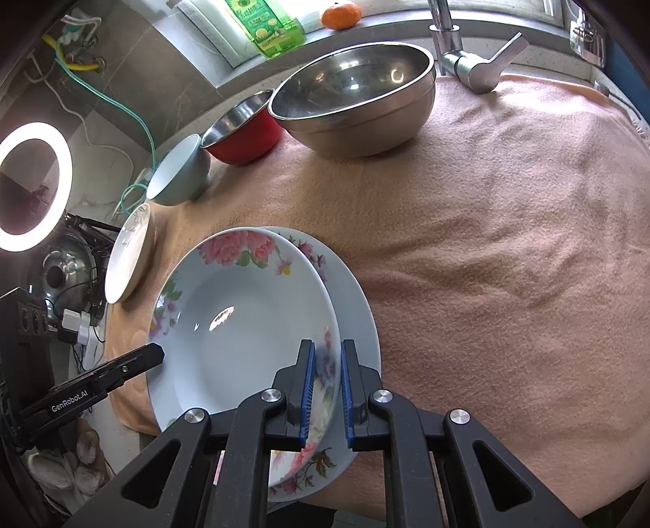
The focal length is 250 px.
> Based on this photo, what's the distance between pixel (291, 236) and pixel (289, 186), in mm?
About 81 millimeters.
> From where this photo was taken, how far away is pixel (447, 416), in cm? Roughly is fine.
About 6 centimeters.
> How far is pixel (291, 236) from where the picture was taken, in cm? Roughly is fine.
About 17 centimeters.
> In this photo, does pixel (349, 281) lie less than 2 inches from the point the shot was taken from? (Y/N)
N.
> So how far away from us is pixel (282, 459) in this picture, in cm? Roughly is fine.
About 11 centimeters.
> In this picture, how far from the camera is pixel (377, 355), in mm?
About 121 millimeters.
